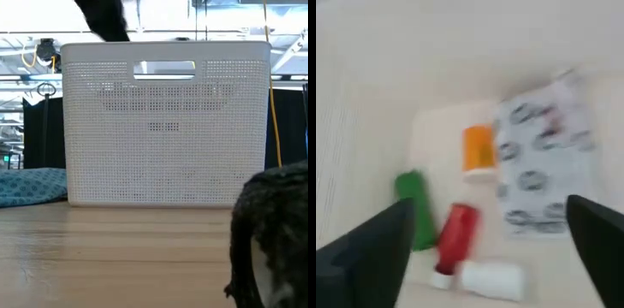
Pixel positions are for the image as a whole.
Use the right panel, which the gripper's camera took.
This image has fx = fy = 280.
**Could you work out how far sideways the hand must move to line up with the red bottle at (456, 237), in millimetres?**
Left by 18 mm.

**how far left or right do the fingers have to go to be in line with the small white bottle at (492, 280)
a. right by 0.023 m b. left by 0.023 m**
a.

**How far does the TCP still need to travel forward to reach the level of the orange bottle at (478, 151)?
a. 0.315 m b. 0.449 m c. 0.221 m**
c.

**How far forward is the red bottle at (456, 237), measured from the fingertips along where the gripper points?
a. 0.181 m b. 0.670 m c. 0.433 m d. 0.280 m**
a.

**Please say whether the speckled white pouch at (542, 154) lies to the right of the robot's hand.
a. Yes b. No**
a.

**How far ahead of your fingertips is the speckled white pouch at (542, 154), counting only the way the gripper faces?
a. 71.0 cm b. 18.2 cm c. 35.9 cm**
b.

